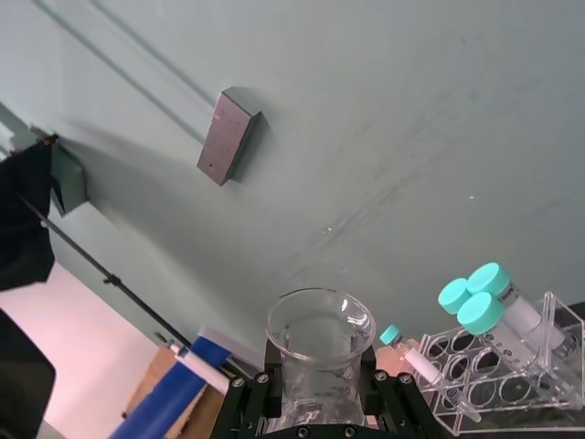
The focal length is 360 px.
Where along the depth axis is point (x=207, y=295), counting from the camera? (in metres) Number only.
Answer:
1.58
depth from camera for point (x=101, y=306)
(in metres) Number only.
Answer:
2.40
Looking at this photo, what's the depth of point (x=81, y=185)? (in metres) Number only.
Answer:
1.52
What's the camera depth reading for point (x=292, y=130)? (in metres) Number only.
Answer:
0.79
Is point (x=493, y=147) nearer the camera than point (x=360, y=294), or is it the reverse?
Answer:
point (x=493, y=147)
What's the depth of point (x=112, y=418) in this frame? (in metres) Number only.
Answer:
2.18
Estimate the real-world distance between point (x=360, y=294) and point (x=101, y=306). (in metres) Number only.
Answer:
2.06
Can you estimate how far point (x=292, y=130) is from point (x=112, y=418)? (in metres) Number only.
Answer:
2.26
